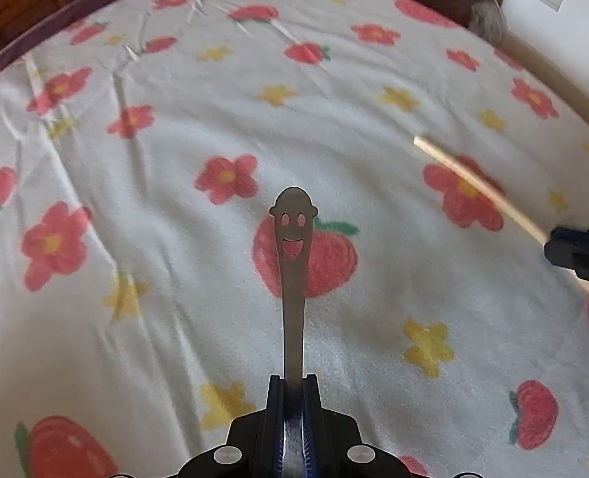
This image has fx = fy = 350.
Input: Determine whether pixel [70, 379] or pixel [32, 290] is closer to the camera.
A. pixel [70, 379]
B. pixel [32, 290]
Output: A
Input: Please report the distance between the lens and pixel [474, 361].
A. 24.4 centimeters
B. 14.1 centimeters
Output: B
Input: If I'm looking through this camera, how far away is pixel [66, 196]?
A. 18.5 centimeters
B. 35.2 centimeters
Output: A
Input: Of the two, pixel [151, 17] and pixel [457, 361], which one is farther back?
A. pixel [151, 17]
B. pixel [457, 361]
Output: A
